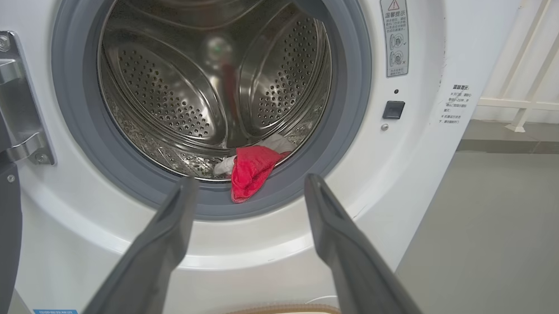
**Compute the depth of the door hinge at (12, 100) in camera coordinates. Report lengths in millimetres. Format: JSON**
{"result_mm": 236}

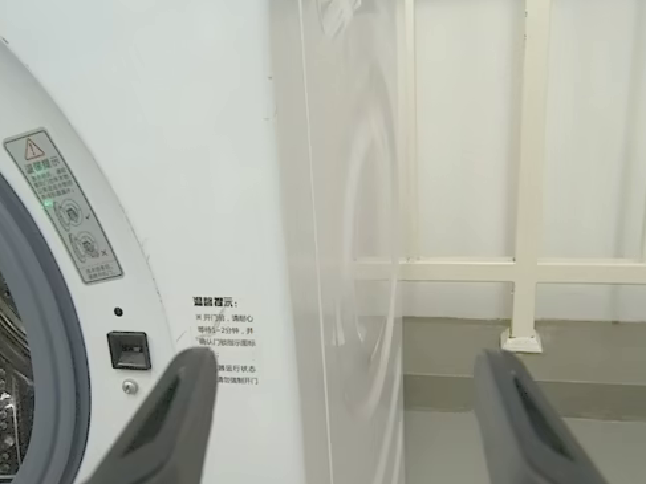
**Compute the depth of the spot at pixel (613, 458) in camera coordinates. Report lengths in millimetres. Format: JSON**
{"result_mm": 1015}

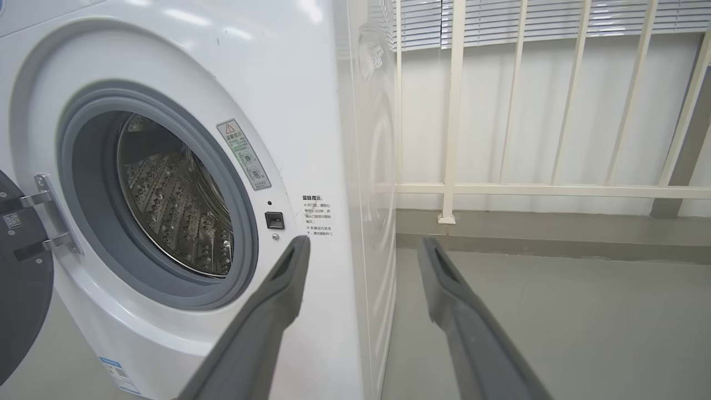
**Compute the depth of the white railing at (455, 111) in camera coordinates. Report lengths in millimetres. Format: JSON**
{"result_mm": 1042}

